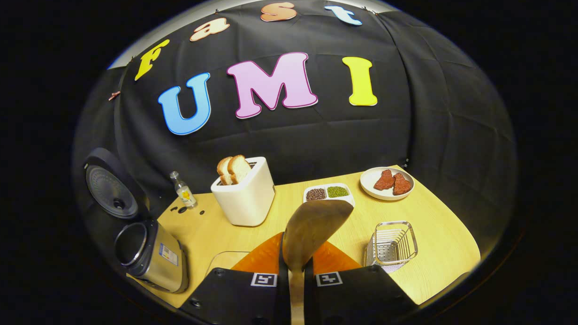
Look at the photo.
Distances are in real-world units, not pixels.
need distance the spot at pixel 231,140 to the spot at pixel 416,153
Reply in plain English.
Answer: The vector from the spot at pixel 231,140 to the spot at pixel 416,153 has a length of 41.2 inches.
need distance the spot at pixel 256,215 to the spot at pixel 323,227
Reply in plain English.
Answer: The vector from the spot at pixel 256,215 to the spot at pixel 323,227 has a length of 14.0 inches.
need distance the spot at pixel 347,79 to the spot at pixel 315,130
Reply in plain English.
Answer: The vector from the spot at pixel 347,79 to the spot at pixel 315,130 has a length of 13.1 inches.
Camera-to-spot at pixel 347,79 range? Reply in plain English.
Answer: From the viewpoint of this photo, the spot at pixel 347,79 is 22.7 inches away.
The spot at pixel 173,219 or the spot at pixel 416,153, which one's closer? Reply in plain English.
Answer: Looking at the spot at pixel 416,153 and the spot at pixel 173,219, the camera sits closer to the spot at pixel 173,219.
